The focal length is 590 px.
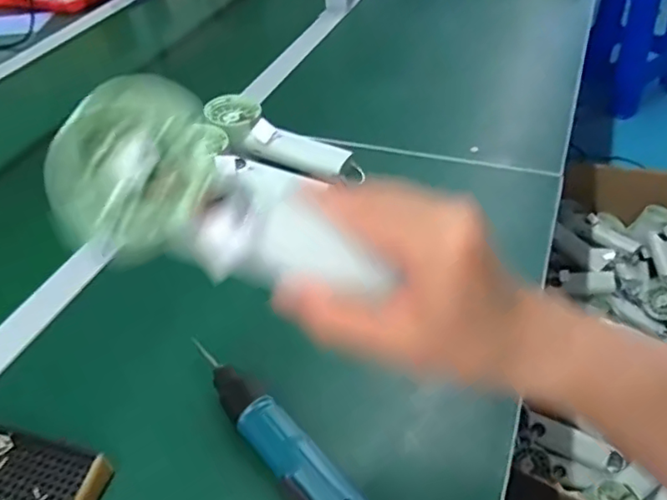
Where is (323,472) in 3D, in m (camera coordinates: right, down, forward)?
(-0.006, 0.139, 0.364)

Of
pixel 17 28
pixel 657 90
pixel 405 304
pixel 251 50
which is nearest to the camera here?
pixel 405 304

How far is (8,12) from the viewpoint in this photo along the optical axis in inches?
43.26

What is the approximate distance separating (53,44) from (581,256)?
1.053m

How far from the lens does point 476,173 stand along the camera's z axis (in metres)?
0.683

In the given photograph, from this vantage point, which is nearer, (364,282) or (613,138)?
(364,282)

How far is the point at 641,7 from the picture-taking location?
216.2 centimetres

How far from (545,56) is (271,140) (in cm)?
84.6

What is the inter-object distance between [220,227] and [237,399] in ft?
0.638

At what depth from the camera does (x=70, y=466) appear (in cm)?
39.8

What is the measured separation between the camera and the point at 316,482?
35.6 cm

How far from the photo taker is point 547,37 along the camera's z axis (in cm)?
122.1

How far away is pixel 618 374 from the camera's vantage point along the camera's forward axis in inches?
11.59

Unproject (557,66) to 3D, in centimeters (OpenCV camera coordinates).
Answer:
(47.2, -38.6, 123.1)

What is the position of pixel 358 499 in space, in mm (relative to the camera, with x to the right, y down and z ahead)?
(15, 150, 351)

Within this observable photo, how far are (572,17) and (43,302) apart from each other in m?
1.065

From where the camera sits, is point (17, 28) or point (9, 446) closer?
point (9, 446)

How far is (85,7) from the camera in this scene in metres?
1.154

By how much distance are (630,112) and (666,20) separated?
374mm

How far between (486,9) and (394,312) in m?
1.248

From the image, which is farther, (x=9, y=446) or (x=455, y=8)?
(x=455, y=8)

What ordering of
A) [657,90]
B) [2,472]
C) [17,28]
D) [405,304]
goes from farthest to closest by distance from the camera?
[657,90], [17,28], [2,472], [405,304]

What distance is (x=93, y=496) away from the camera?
381mm
